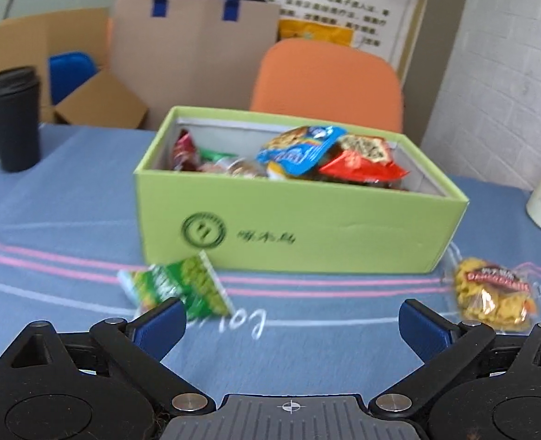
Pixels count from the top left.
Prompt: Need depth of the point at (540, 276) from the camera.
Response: It's about 13.6 inches away.

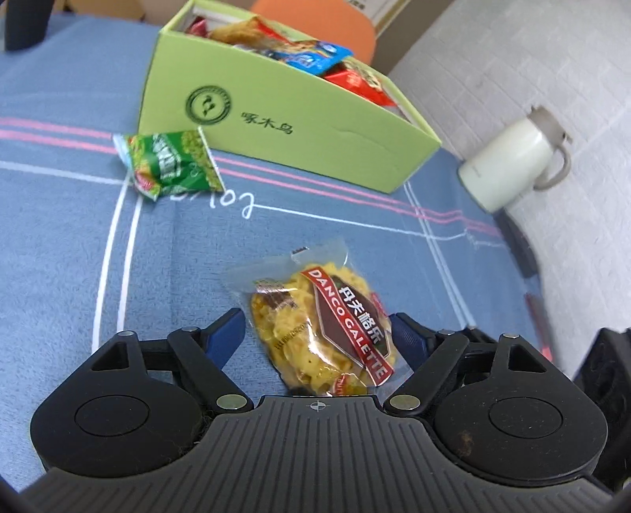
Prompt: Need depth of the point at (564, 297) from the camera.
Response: It's about 17.8 inches away.

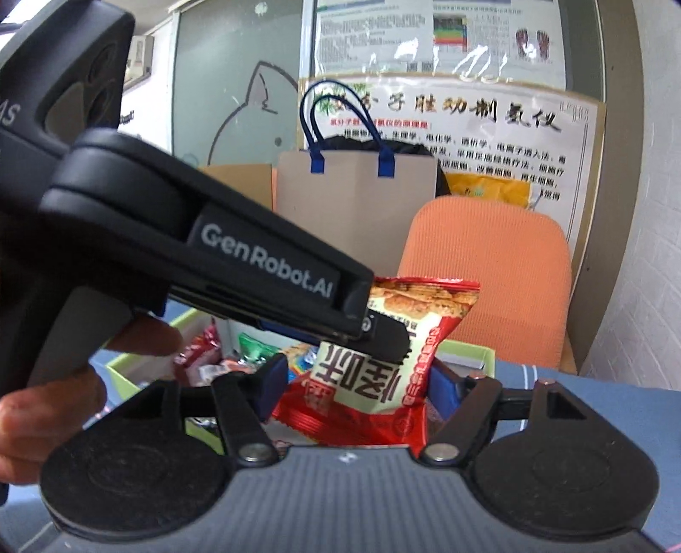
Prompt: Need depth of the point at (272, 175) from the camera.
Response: It's about 31.9 inches away.

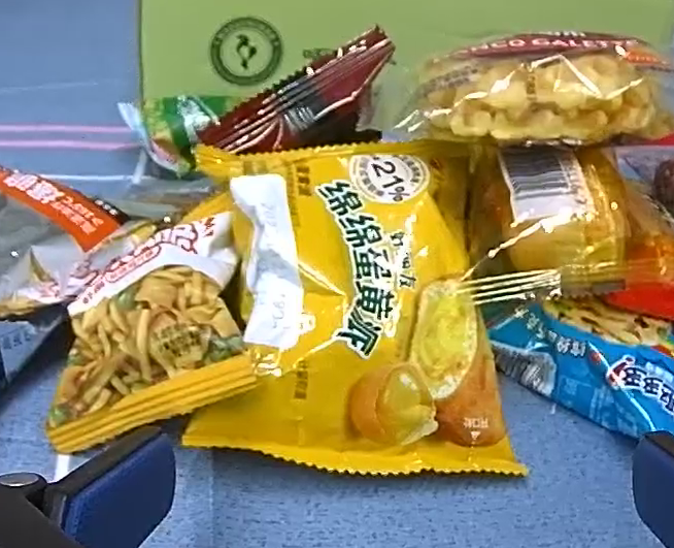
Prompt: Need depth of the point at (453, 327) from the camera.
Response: It's about 8.7 inches away.

